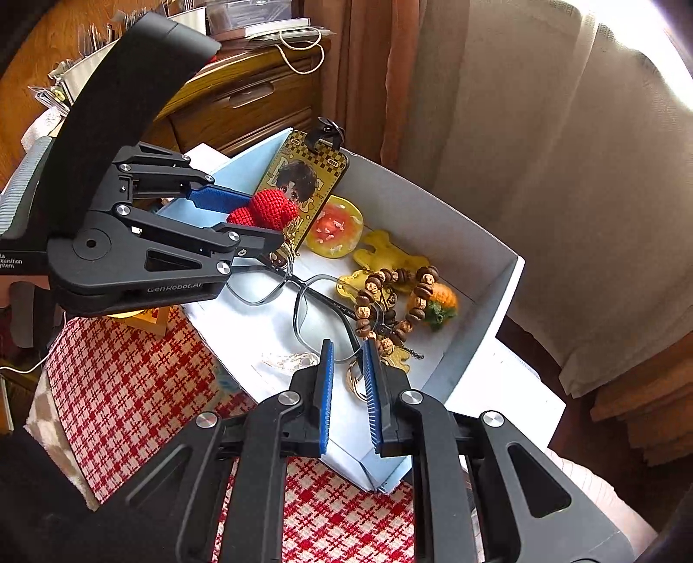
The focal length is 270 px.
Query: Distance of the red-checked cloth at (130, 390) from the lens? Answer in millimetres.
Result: 243 millimetres
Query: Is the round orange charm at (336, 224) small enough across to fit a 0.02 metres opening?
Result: no
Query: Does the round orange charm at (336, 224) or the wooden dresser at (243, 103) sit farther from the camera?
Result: the wooden dresser
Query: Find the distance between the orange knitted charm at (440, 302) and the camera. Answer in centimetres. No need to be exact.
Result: 16 centimetres
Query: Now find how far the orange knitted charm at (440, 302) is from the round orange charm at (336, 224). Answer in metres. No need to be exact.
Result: 0.10 metres
